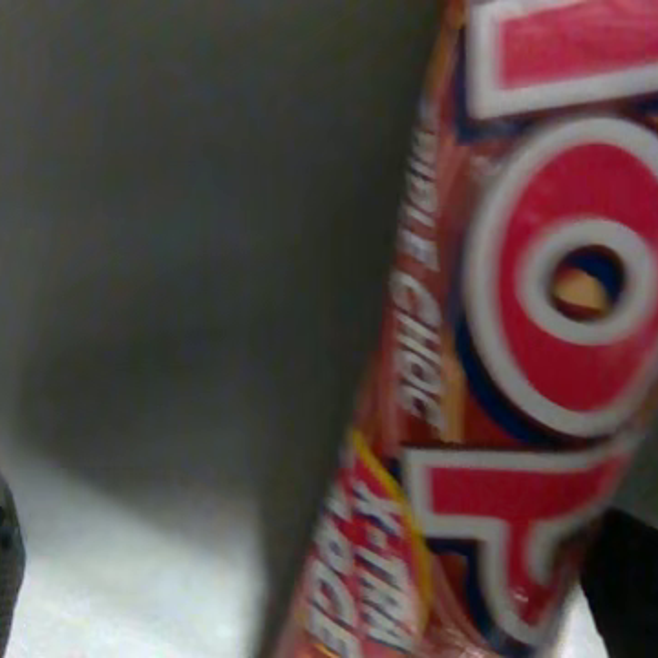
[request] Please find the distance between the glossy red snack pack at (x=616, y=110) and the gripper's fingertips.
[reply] roughly 7.4 centimetres
